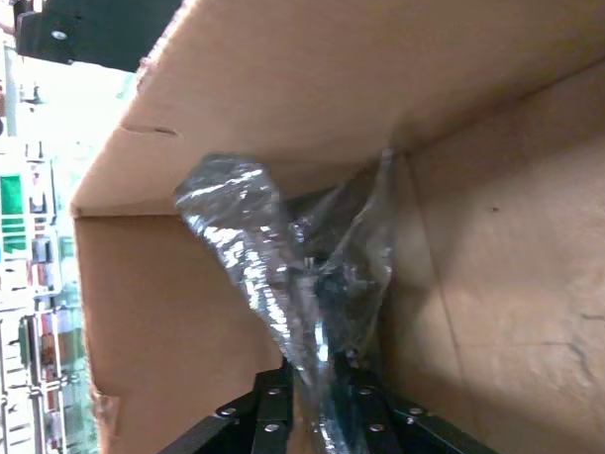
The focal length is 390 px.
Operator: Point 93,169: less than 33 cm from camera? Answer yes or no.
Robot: yes
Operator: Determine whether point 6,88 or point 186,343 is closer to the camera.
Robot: point 186,343
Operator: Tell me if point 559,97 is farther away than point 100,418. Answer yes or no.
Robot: no
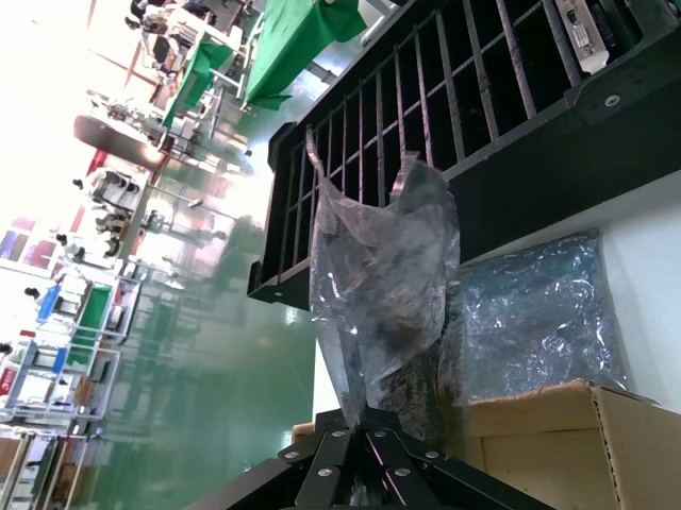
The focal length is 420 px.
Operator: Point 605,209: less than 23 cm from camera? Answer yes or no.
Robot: no
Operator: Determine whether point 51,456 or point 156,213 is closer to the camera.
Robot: point 51,456
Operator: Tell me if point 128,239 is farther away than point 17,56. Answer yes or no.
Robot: no
